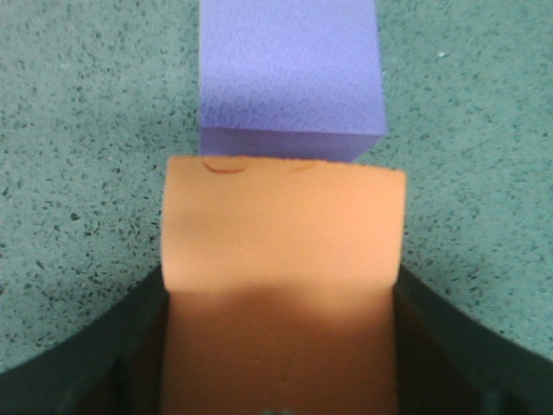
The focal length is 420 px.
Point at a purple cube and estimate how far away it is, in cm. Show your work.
Location: (290, 78)
Edges: (200, 80), (381, 80)
Apparent size = 381 - 200 = 181 px
True size: about 5.9 cm
Depth = focal length * true size / apparent size = 420 * 5.9 / 181 = 13.7 cm
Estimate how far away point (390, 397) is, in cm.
9.7
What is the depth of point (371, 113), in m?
0.138
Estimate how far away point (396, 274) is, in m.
0.101
